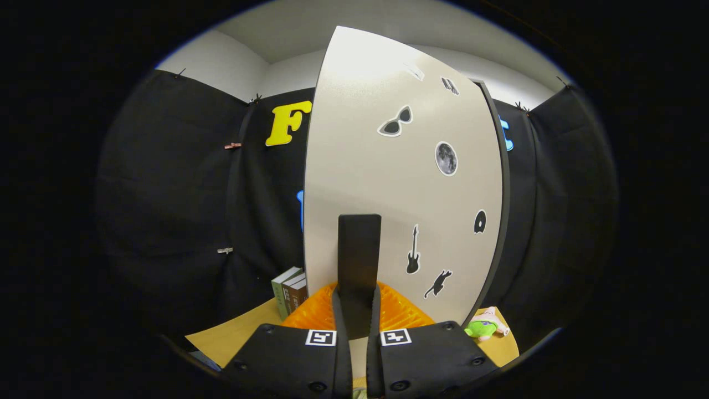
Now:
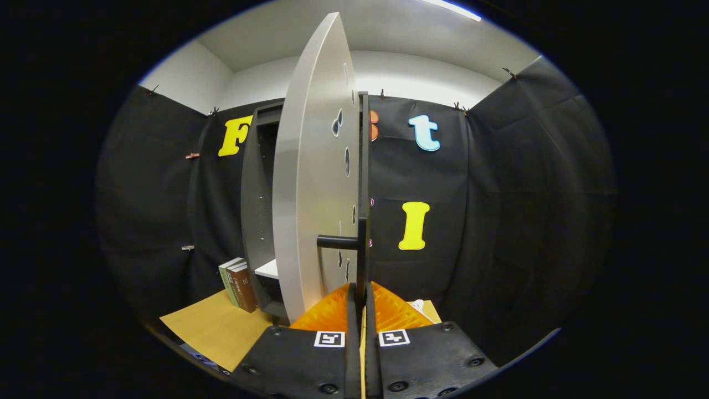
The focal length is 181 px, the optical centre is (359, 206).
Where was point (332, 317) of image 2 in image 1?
on the gripper
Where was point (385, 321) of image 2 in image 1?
on the gripper
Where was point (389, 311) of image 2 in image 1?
on the gripper
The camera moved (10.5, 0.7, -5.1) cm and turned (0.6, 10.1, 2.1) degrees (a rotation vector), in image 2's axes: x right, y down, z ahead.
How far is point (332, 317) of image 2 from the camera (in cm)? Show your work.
Same point in image 1: it moves with the camera, so can't triangulate
Depth ≈ 8.4 cm
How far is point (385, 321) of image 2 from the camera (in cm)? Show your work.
Same point in image 1: it moves with the camera, so can't triangulate
Depth ≈ 7.8 cm
